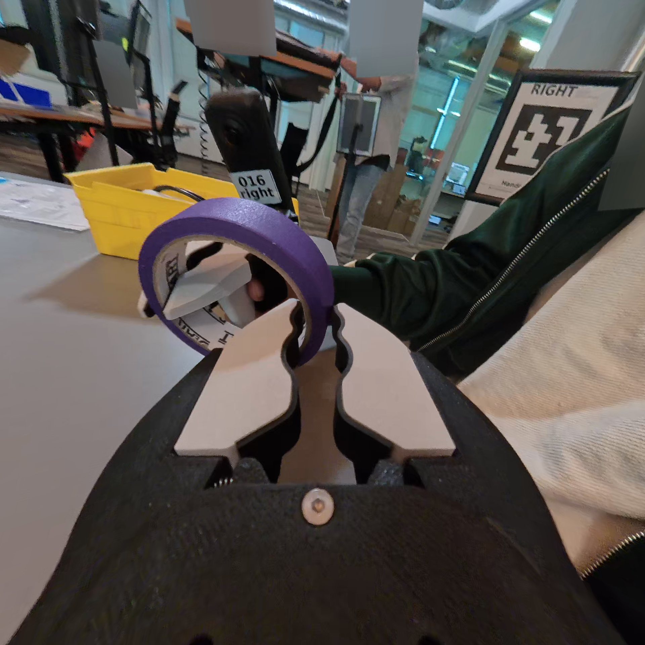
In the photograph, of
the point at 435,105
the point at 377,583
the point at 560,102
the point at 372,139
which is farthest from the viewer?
the point at 435,105

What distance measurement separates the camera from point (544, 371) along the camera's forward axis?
240 mm

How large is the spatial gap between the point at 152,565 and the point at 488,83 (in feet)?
16.692

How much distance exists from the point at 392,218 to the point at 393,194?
363 millimetres

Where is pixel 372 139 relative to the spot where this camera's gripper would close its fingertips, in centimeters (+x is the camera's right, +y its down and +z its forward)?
(31.3, -112.3, 153.5)

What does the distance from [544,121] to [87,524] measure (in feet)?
3.449

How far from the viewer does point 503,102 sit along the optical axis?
724 millimetres

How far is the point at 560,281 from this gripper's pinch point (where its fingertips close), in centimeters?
27.5

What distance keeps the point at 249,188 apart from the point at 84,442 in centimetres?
22.8

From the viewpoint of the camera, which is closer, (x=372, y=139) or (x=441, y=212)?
(x=372, y=139)

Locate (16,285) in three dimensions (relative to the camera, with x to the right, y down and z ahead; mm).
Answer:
(-340, -42, 301)

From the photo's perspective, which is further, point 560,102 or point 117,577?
point 560,102

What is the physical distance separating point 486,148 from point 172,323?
970 millimetres

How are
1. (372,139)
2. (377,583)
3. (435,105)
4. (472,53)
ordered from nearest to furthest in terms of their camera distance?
(377,583), (372,139), (472,53), (435,105)

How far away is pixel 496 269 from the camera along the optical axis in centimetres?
34.1

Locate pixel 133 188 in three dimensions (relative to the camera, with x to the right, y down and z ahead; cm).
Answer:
(-32.2, -22.9, 46.3)

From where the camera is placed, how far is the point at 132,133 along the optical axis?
3.103 meters

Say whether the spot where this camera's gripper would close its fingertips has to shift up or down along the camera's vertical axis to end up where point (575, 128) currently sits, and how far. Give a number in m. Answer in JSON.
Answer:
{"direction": "up", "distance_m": 0.473}

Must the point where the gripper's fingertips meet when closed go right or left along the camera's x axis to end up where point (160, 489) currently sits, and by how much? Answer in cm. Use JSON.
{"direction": "left", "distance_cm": 3.2}

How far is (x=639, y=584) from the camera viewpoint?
0.155 meters

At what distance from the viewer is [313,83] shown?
1456 mm

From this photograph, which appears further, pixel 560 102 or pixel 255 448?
pixel 560 102

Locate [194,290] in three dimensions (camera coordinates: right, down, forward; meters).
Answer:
(-0.071, -0.018, 0.149)

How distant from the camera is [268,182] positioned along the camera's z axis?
0.227 meters

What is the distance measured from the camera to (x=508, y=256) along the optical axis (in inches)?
12.62

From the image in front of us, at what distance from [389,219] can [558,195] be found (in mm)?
4465

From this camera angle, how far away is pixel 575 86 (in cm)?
64.9
